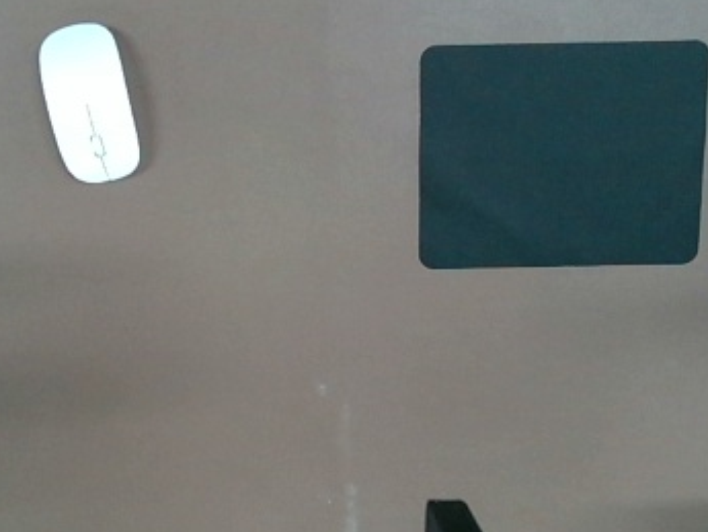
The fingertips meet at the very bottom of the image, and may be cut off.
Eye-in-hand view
the white oval mouse distance (gripper tips) - 447 mm
